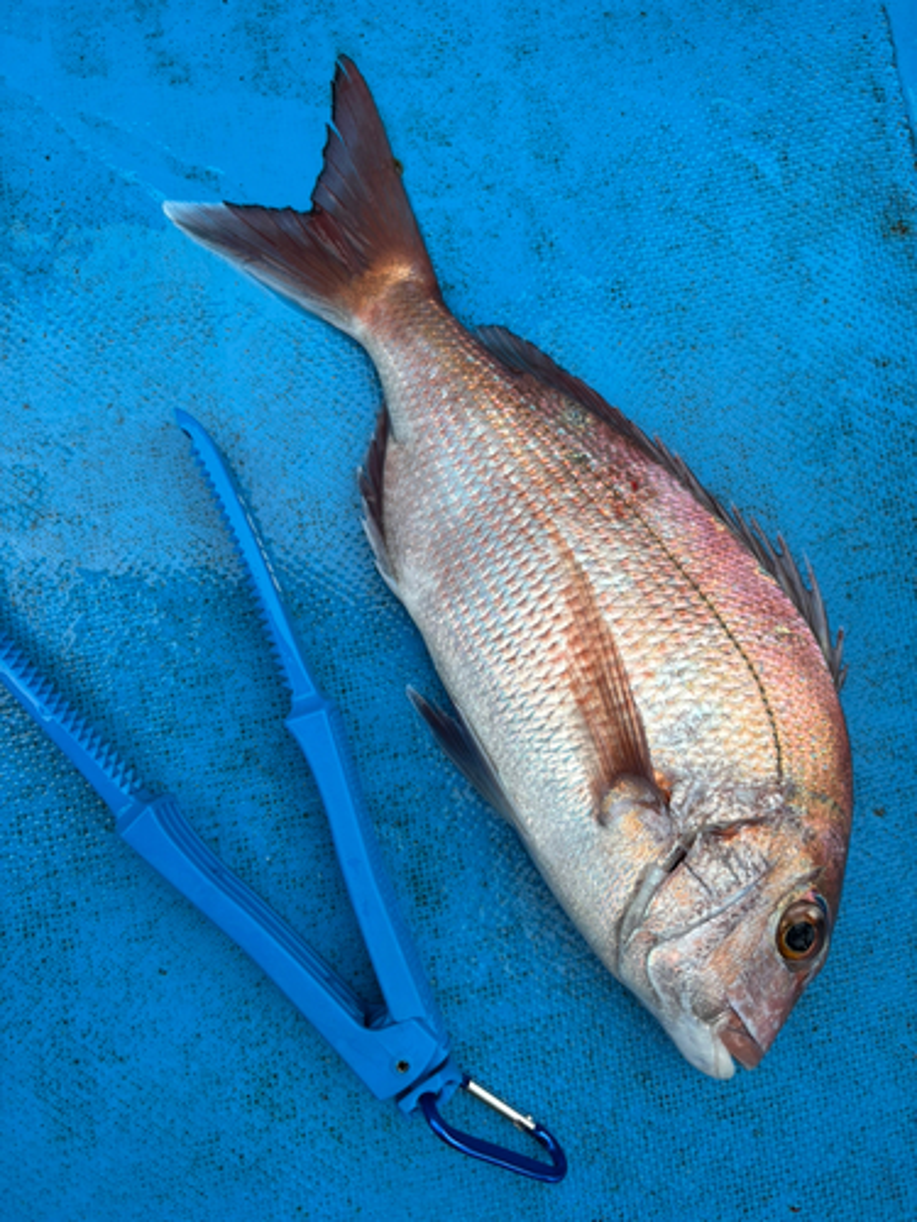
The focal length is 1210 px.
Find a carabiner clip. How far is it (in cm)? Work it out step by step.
Position in the image: (500, 1152)
Edges: (421, 1101), (566, 1169)
Apparent span = sqrt((566 - 421)**2 + (1169 - 1101)**2) = 160 px
True span ~ 5.5 cm
Distance from the camera = focal length * true span / apparent span = 1210 * 5.5 / 160 = 41.6 cm
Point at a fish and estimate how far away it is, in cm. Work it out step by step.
Position in the image: (583, 621)
Edges: (333, 86), (795, 995)
Apparent span = sqrt((795 - 333)**2 + (995 - 86)**2) = 1020 px
True span ~ 34.5 cm
Distance from the camera = focal length * true span / apparent span = 1210 * 34.5 / 1020 = 40.9 cm
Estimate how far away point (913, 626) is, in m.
0.48
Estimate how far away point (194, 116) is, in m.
0.48
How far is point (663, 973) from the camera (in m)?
0.39
